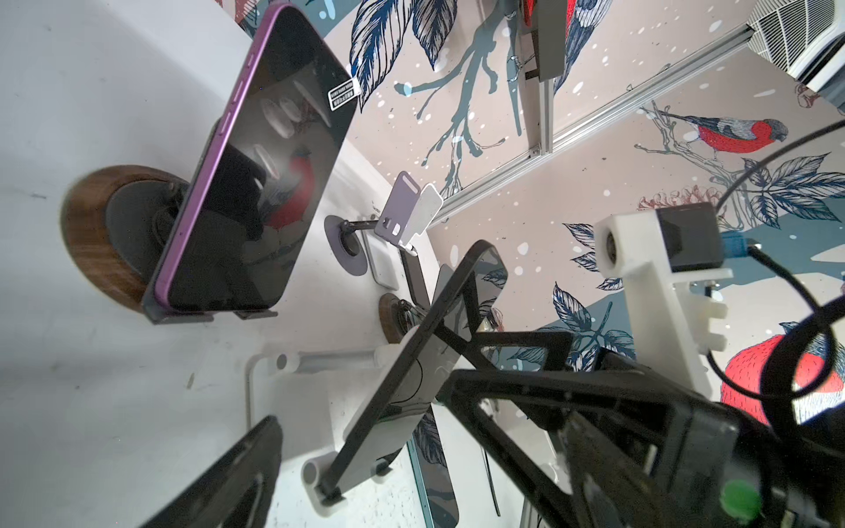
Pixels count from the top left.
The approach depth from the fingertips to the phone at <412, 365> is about 47 millimeters.
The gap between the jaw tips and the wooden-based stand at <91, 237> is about 173 millimeters.
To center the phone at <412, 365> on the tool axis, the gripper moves 4 millimeters left and 24 millimeters down.
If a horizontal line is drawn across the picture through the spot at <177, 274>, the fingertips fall below it.
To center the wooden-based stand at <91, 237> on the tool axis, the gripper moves 156 millimeters left and 33 millimeters up.
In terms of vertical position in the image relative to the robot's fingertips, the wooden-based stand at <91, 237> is further up.
